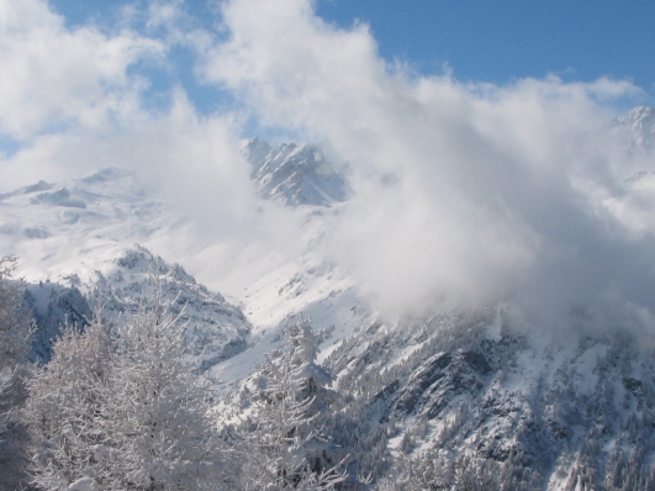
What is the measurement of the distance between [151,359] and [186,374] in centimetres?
127

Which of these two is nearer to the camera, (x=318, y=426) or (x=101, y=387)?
(x=101, y=387)

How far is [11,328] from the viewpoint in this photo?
29922 mm

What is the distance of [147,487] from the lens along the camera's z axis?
553 inches

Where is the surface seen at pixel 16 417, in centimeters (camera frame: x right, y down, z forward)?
(-1403, 778, 2301)

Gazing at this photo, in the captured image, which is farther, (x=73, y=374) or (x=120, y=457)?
(x=73, y=374)

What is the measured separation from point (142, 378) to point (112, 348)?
59.9ft

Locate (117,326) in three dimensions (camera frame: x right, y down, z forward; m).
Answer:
(-7.17, 2.78, 17.52)

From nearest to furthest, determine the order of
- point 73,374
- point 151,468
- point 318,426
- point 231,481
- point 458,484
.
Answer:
point 151,468 < point 231,481 < point 318,426 < point 73,374 < point 458,484

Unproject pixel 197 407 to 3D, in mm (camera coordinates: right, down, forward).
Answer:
(-3866, 4848, 15246)

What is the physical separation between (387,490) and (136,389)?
3301 centimetres

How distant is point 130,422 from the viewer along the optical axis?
1425cm

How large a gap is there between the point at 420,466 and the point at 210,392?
24.0 meters

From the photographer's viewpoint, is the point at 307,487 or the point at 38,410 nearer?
the point at 307,487

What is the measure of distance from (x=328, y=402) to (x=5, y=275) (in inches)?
898

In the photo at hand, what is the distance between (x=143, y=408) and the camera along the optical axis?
14.1 meters

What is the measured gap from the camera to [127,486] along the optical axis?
14.3 m

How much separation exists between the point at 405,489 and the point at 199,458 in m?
30.8

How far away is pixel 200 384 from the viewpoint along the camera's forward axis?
623 inches

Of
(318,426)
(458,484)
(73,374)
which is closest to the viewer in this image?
(318,426)

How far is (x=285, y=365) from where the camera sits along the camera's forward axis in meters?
18.7

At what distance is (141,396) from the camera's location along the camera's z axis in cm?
1468

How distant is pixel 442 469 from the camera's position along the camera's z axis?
33.6 metres
